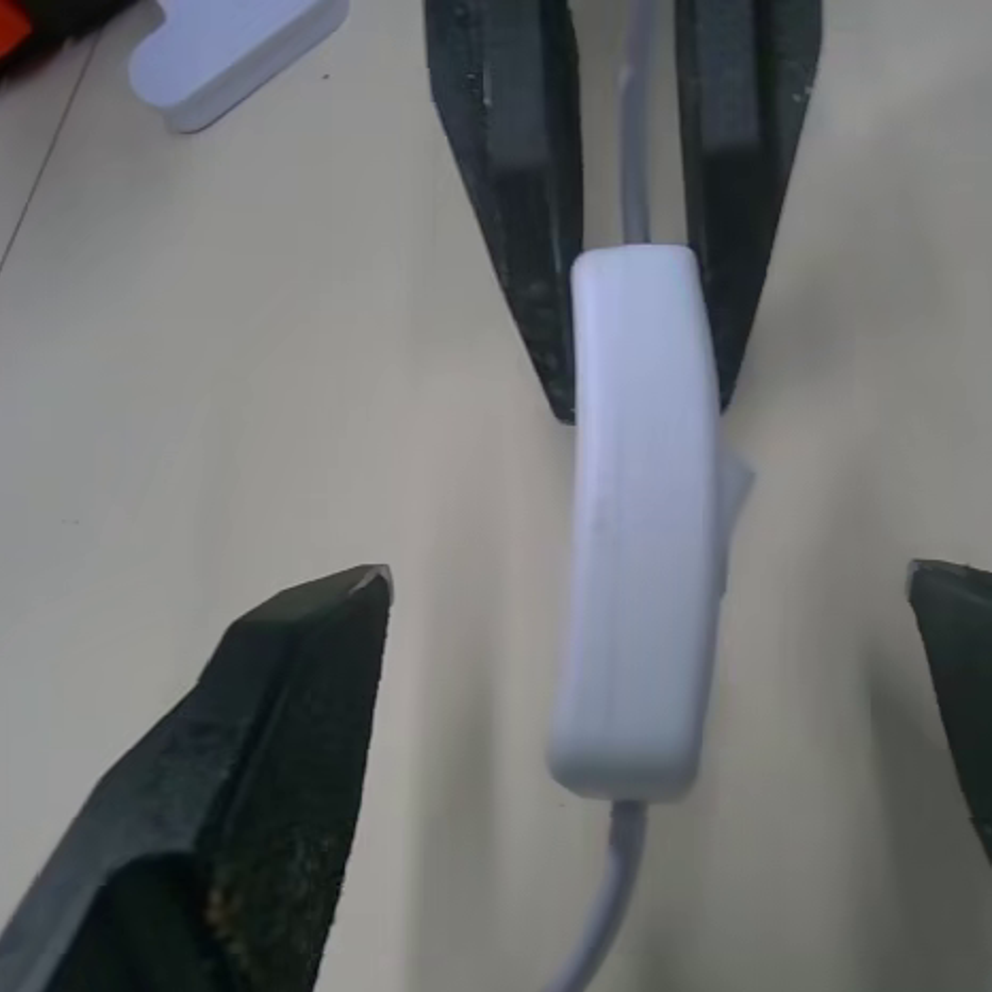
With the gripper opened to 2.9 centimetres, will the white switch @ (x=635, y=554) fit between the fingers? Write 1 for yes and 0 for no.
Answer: 1
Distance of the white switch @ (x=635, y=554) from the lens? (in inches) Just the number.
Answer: 3.2
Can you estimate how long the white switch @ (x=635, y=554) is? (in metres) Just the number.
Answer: 0.059
